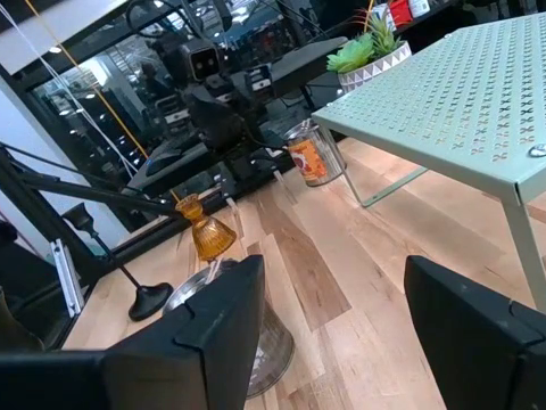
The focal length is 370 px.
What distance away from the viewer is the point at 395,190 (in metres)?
0.48

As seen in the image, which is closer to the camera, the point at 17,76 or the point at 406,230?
the point at 406,230

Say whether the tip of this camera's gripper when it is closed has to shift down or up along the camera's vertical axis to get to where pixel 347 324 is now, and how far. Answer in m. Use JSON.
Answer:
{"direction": "down", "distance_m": 0.087}

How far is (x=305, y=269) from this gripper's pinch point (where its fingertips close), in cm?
33.1

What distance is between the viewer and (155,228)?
818mm

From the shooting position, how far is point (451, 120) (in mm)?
236

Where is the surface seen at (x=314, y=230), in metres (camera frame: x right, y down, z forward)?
(0.056, 0.034, 0.502)

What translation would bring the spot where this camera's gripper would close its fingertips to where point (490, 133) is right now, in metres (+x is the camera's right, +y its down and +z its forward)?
(0.101, -0.057, 0.088)

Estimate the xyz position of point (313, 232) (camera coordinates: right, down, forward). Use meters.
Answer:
(0.054, 0.037, 0.498)

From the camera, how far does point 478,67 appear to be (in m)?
0.30

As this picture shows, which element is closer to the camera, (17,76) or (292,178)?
(292,178)

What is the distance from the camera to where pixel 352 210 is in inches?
19.59

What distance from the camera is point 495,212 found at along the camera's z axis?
348mm

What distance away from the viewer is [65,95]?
3323mm

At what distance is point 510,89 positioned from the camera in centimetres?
23.2

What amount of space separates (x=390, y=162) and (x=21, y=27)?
151.60 inches

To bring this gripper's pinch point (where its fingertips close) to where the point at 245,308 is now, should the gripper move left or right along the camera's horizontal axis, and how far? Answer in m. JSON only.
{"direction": "left", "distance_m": 0.024}

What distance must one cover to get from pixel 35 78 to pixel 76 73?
37.9 centimetres

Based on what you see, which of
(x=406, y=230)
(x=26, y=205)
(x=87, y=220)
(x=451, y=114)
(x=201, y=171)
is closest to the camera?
(x=451, y=114)

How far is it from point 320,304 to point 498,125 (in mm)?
234

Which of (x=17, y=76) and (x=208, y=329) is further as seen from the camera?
(x=17, y=76)

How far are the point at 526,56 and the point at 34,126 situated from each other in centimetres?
356.2

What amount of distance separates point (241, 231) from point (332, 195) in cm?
16.3

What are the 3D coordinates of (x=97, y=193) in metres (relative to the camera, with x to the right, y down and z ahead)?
(-0.321, -0.022, 0.708)

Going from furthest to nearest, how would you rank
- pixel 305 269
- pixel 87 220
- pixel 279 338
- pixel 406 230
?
1. pixel 87 220
2. pixel 305 269
3. pixel 406 230
4. pixel 279 338

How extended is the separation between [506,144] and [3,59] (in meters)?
4.13

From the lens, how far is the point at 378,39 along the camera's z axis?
0.65 m
